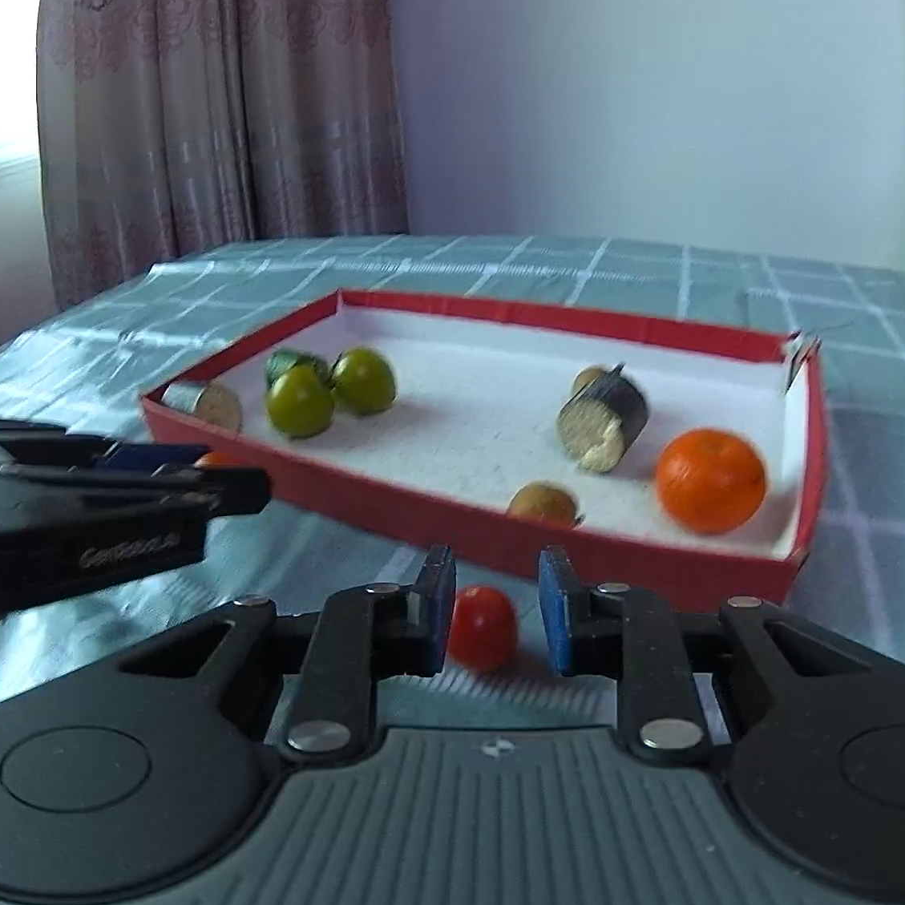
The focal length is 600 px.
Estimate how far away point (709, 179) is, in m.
1.026
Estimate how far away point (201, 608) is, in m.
0.197
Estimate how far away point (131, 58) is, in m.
0.767
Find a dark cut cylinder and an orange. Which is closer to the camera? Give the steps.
Dark cut cylinder: pixel (598, 426), depth ≈ 25.8 cm
Orange: pixel (709, 477), depth ≈ 21.2 cm
Compare the depths: 21.2 < 25.8
Closer to the camera: orange
